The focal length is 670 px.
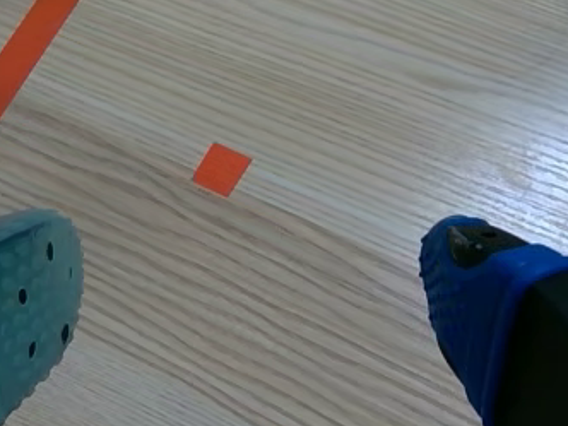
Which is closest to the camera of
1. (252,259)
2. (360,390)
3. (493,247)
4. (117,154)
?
(493,247)

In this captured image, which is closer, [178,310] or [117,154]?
[178,310]

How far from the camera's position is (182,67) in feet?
1.027

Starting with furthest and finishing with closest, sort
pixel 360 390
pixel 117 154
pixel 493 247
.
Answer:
pixel 117 154 → pixel 360 390 → pixel 493 247

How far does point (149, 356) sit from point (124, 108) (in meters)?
0.114

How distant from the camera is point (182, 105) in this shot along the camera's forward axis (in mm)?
307

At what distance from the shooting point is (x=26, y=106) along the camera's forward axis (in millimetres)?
316

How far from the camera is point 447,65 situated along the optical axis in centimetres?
29.8

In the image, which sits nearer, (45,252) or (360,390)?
(45,252)

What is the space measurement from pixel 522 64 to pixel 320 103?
0.300ft

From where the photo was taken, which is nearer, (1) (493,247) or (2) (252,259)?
(1) (493,247)

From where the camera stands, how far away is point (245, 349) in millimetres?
268

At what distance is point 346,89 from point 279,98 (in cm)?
3.0

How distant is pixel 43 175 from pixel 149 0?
0.099 m

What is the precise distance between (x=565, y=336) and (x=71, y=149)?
257mm

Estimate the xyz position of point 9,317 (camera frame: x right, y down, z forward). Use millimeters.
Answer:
(-46, 18, 114)

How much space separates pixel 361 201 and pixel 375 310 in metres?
0.047

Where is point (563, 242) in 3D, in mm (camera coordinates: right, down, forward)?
(113, 12, 266)

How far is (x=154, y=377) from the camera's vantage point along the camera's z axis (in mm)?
268

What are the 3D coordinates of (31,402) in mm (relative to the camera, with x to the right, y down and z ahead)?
(-101, 76, 271)

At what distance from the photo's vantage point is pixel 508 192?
27.5cm

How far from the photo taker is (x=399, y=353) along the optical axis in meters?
0.260

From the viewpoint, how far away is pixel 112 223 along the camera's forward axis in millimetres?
292
